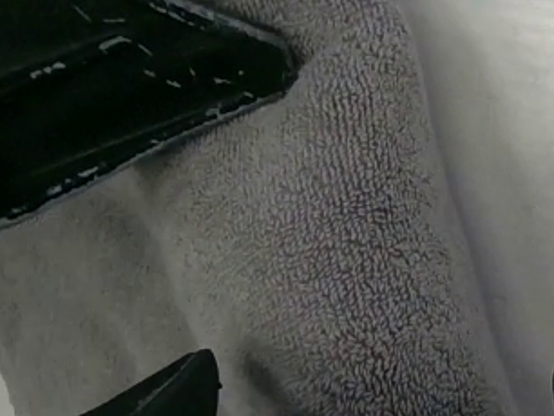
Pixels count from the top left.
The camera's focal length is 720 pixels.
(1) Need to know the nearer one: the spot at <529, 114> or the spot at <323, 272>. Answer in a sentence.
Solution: That would be the spot at <323, 272>.
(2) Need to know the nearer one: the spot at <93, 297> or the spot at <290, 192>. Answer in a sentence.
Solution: That would be the spot at <290, 192>.
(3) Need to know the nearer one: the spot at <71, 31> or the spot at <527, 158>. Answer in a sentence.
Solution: That would be the spot at <71, 31>.
